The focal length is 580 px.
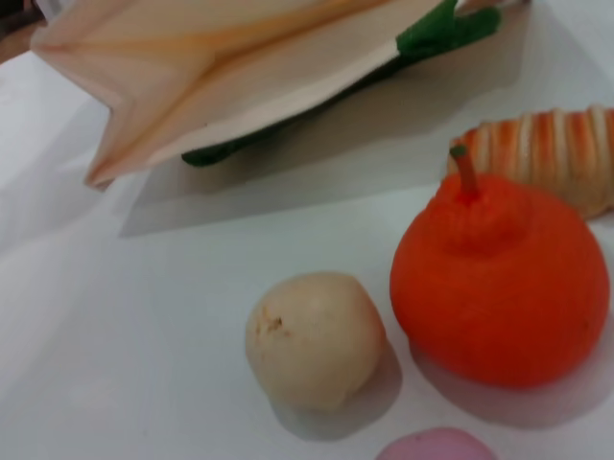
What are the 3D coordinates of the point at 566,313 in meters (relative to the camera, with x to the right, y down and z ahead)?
(0.085, 0.028, 0.196)

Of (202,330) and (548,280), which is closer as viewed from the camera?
(548,280)

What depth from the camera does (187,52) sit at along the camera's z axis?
16.20 inches

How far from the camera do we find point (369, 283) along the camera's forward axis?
0.948 ft

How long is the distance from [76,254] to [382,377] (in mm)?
229

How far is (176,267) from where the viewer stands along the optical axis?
0.342 metres

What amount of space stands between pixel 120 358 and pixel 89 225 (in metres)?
0.130

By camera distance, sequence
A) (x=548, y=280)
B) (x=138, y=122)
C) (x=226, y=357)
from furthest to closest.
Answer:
(x=138, y=122), (x=226, y=357), (x=548, y=280)

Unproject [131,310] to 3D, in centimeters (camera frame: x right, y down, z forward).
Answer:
(-10.1, 4.5, 32.6)

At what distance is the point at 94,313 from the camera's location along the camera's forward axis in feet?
1.092

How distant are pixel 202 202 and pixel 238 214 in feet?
0.109

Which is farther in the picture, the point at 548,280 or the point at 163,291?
the point at 163,291

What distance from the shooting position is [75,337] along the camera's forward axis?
32.4 centimetres

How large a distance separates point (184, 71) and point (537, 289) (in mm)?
305

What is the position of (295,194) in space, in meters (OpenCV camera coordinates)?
(-0.011, -0.023, 0.356)

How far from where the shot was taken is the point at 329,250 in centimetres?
31.3

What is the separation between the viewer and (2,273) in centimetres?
38.8

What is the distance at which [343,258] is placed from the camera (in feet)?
1.003

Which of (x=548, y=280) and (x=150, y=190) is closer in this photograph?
(x=548, y=280)

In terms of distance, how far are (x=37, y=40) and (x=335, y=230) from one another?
21.0 centimetres

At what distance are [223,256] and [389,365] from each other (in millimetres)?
126

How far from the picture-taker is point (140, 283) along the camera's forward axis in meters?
0.341

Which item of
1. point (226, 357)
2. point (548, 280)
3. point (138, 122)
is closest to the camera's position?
point (548, 280)
